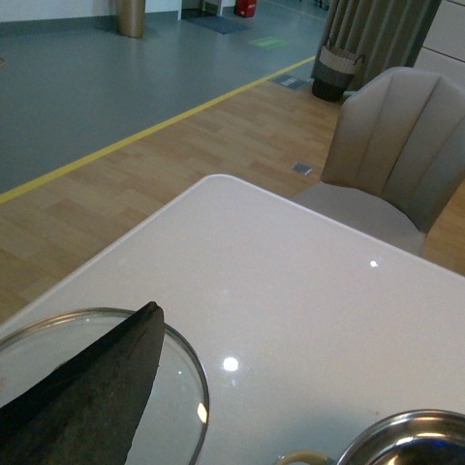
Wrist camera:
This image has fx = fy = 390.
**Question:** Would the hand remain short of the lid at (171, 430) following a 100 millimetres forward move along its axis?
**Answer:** yes

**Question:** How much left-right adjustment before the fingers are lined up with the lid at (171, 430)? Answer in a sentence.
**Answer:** The TCP must translate sideways to align with the lid at (171, 430), by 120 millimetres left.

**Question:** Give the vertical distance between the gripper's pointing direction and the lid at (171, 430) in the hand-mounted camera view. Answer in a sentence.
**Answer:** To line the gripper up with the lid at (171, 430) in its own frame, it must move 283 millimetres down.

